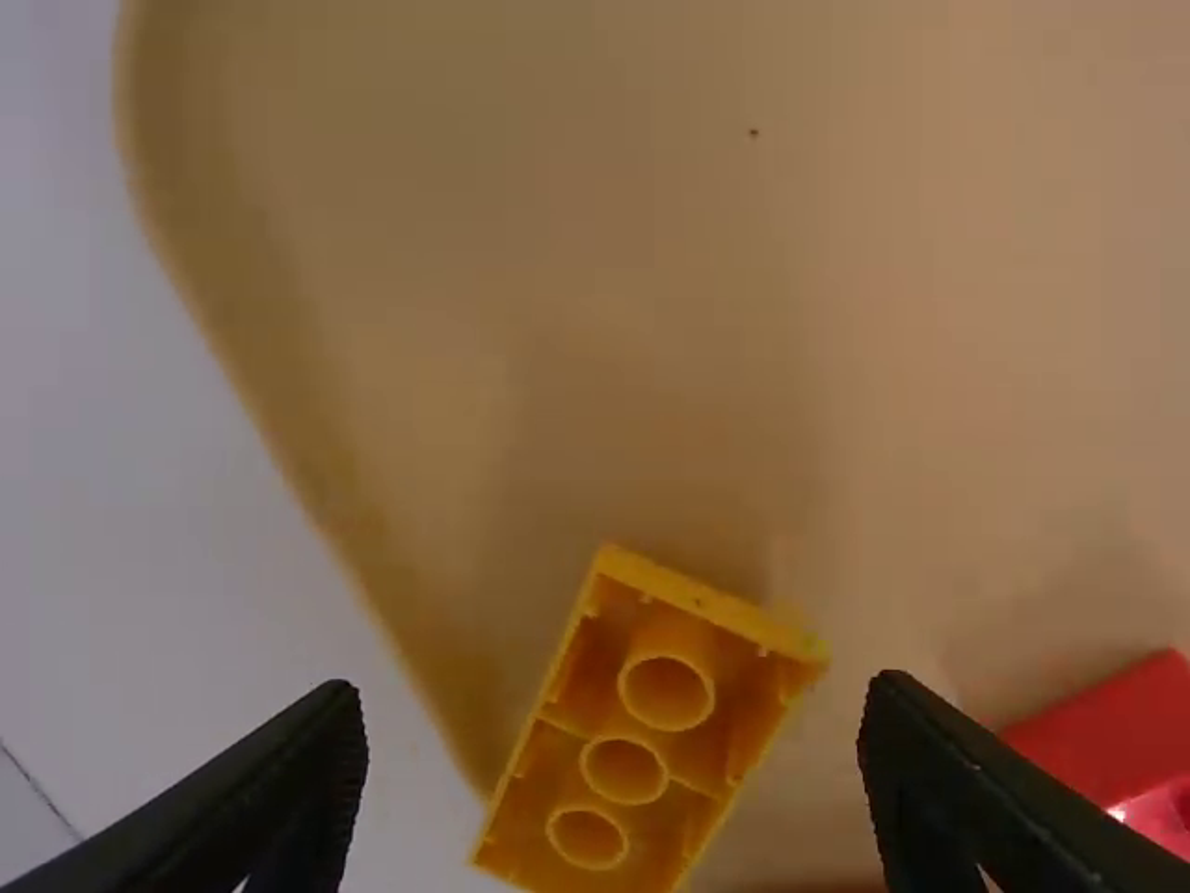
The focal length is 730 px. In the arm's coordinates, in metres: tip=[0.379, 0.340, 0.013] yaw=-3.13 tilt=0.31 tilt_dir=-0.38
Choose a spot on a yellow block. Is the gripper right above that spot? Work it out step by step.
Yellow block: at (625, 735)
Spot straight below the gripper: (627, 688)
Error right in the image: about 0.000 m
Error up in the image: about -0.008 m
Image right, in the arm's axes = (cos(yaw), sin(yaw)) = (cos(-3.13), sin(-3.13)) = (-1.000, -0.012)
Image up, in the arm's axes = (-sin(yaw), cos(yaw)) = (0.012, -1.000)
Move = error right * image right + error up * image up = 0.000 * (-1.000, -0.012) + (-0.008) * (0.012, -1.000) = (0.000, 0.008) m
New position = tip + move = (0.379, 0.340) + (0.000, 0.008) = (0.379, 0.348) m
Distance to move = sqrt(0.000^2 + 0.008^2) = 0.008 m
Lined up (within 0.02 m)? 0.008 < 0.02, so yes
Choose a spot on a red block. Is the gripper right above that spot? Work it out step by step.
Red block: at (1123, 745)
Spot straight below the gripper: (627, 688)
Error right in the image: about 0.067 m
Error up in the image: about -0.009 m
Image right, in the arm's axes = (cos(yaw), sin(yaw)) = (cos(-3.13), sin(-3.13)) = (-1.000, -0.012)
Image up, in the arm's axes = (-sin(yaw), cos(yaw)) = (0.012, -1.000)
Move = error right * image right + error up * image up = 0.067 * (-1.000, -0.012) + (-0.009) * (0.012, -1.000) = (-0.067, 0.008) m
New position = tip + move = (0.379, 0.340) + (-0.067, 0.008) = (0.312, 0.348) m
Distance to move = sqrt((-0.067)^2 + 0.008^2) = 0.067 m
Lined up (within 0.02 m)? 0.067 >= 0.02, so no
